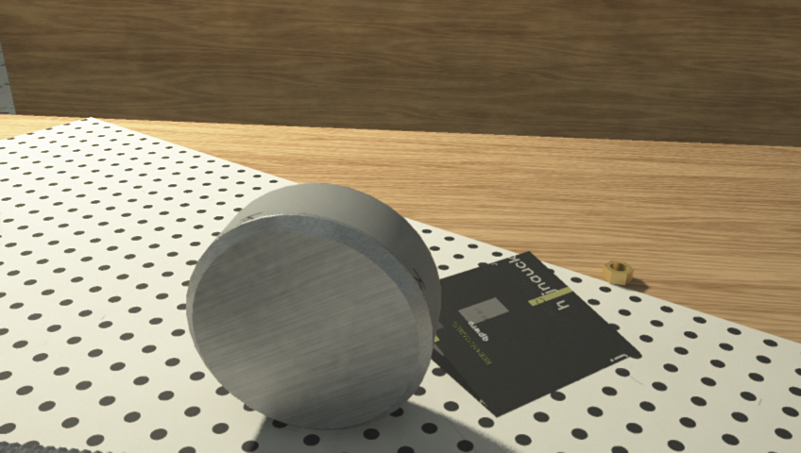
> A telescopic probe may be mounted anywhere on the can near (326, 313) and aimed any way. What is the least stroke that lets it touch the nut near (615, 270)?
13.0 centimeters
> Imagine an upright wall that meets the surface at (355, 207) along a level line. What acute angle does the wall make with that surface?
73 degrees
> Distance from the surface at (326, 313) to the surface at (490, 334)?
9.5 centimeters
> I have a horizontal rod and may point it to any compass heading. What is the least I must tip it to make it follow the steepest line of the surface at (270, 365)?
90 degrees
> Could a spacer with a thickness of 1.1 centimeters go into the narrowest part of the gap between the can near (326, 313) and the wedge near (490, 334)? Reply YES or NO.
YES
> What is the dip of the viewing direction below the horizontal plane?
26 degrees
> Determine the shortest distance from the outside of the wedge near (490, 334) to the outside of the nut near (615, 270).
3.3 centimeters
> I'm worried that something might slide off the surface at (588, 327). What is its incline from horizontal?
13 degrees
